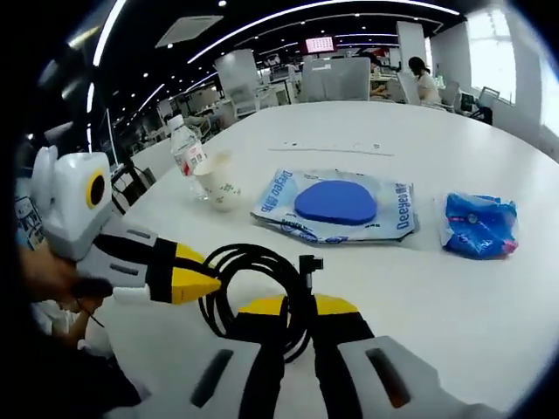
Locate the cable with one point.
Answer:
[252,251]

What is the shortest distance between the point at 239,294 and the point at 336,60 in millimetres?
1192

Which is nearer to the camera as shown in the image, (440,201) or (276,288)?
(276,288)

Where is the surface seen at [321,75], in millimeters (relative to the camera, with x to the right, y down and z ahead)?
(165, -831, 877)

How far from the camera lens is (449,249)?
0.168 metres

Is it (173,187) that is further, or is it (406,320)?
(173,187)

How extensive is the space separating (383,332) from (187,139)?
404mm

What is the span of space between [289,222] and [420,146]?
1.230 feet

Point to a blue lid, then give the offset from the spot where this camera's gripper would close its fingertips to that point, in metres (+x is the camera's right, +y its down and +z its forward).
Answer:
(340, 206), offset (0.051, -0.065, 0.121)

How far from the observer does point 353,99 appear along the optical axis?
843 millimetres

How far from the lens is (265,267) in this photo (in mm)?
155

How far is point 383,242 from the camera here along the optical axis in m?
0.203

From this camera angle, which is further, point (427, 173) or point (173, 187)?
point (173, 187)

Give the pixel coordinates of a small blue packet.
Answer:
[479, 223]

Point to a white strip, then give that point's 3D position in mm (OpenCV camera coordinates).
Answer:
(332, 147), at (89, -154, 408)

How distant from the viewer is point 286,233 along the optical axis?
9.85 inches

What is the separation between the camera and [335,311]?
8.9cm

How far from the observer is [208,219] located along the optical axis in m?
0.312

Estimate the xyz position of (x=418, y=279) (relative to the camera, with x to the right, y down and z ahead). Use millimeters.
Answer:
(136, 72, 159)

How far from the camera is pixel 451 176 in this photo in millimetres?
256

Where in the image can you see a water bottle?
(186, 157)

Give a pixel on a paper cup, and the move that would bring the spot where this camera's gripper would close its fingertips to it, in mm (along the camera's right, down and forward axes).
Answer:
[218,188], offset (-136, -98, 158)

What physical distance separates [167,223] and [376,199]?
412 mm
